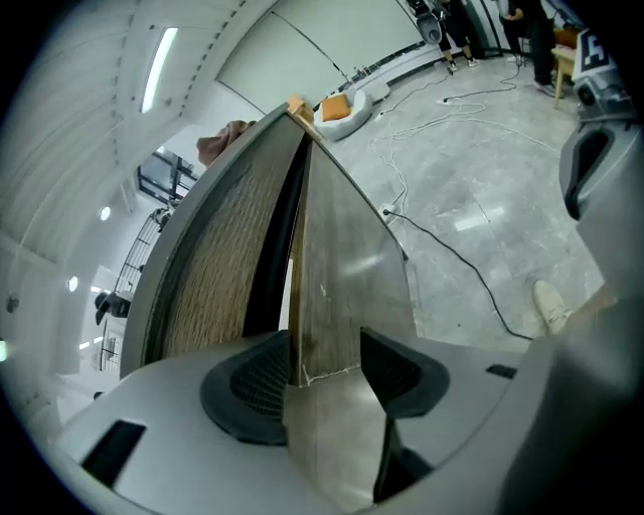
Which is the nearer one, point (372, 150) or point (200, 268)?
point (200, 268)

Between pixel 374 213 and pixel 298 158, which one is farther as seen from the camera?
pixel 374 213

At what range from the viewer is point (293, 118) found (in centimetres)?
23.6

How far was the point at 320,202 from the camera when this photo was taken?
15.8 centimetres

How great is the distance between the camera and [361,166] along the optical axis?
4.225ft

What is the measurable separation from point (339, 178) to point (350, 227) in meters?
0.097

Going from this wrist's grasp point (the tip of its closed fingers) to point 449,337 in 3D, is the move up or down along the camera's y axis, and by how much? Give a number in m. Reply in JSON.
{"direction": "down", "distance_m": 0.286}

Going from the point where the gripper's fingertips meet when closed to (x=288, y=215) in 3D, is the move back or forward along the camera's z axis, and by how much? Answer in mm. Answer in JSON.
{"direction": "forward", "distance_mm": 28}

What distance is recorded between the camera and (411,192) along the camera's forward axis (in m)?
0.825

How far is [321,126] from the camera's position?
185.7 centimetres

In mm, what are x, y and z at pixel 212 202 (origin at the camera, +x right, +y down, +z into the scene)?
(-89, -39, 102)

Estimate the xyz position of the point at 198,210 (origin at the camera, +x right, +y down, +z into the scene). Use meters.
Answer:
(-0.094, -0.031, 0.092)

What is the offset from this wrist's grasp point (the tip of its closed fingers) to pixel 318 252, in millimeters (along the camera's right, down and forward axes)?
(-13, -52, 26)

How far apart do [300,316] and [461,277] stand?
71.1 centimetres

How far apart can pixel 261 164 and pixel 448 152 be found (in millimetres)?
1194

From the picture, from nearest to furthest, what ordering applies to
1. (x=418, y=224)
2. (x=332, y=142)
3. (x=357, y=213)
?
(x=357, y=213) → (x=418, y=224) → (x=332, y=142)

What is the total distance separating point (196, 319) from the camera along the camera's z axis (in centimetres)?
7.5

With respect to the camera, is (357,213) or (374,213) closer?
(357,213)

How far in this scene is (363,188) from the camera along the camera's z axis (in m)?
1.139

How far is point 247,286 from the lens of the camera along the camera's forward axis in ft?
0.335

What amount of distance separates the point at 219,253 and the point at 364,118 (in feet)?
8.063

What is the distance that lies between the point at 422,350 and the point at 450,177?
40.73 inches

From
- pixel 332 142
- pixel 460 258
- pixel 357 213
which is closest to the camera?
pixel 357 213

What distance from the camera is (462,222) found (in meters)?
0.561

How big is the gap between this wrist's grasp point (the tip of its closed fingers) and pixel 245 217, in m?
0.114

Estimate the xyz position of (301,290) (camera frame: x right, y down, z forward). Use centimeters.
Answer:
(-1.7, 3.0, 11.5)

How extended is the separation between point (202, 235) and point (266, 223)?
0.188ft
